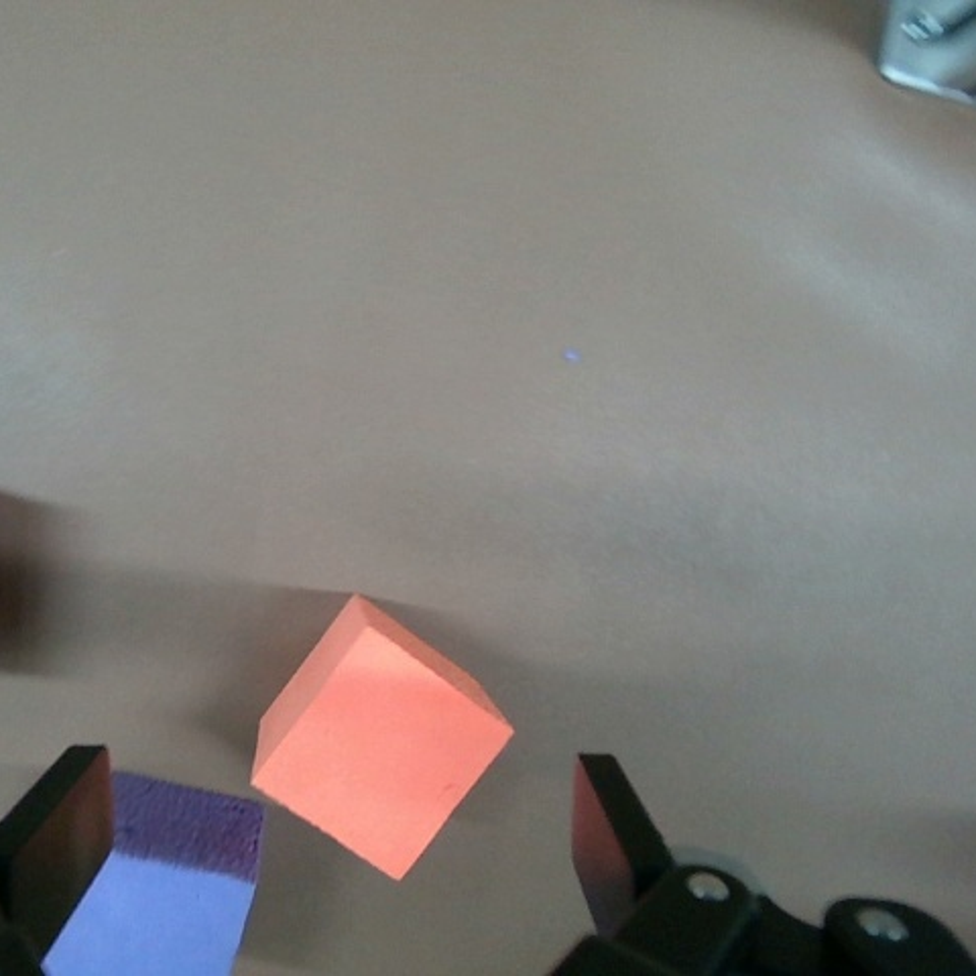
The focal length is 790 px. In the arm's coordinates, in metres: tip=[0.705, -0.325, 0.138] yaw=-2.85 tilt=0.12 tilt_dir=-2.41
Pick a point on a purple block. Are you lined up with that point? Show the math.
Purple block: at (167, 903)
Going straight down, the gripper lands at: (332, 687)
Gap right in the image ~ -0.053 m
Gap up in the image ~ -0.068 m
Image right, in the arm's axes = (cos(yaw), sin(yaw)) = (cos(-2.85), sin(-2.85)) = (-0.958, -0.287)
Image up, in the arm's axes = (-sin(yaw), cos(yaw)) = (0.287, -0.958)
Move = gap right * image right + gap up * image up = -0.053 * (-0.958, -0.287) + (-0.068) * (0.287, -0.958) = (0.031, 0.080) m
Goal = tip + move = (0.705, -0.325) + (0.031, 0.080) = (0.736, -0.245) m
Length of the move = sqrt(0.031**2 + 0.080**2) = 0.086 m
Lined up (within 0.02 m)? 0.086 >= 0.02, so no
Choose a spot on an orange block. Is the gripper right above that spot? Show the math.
Orange block: at (379, 733)
Going straight down, the gripper lands at: (332, 687)
Gap right in the image ~ 0.015 m
Gap up in the image ~ -0.015 m
Image right, in the arm's axes = (cos(yaw), sin(yaw)) = (cos(-2.85), sin(-2.85)) = (-0.958, -0.287)
Image up, in the arm's axes = (-sin(yaw), cos(yaw)) = (0.287, -0.958)
Move = gap right * image right + gap up * image up = 0.015 * (-0.958, -0.287) + (-0.015) * (0.287, -0.958) = (-0.019, 0.010) m
Goal = tip + move = (0.705, -0.325) + (-0.019, 0.010) = (0.686, -0.315) m
Length of the move = sqrt((-0.019)**2 + 0.010**2) = 0.021 m
Lined up (within 0.02 m)? 0.021 >= 0.02, so no
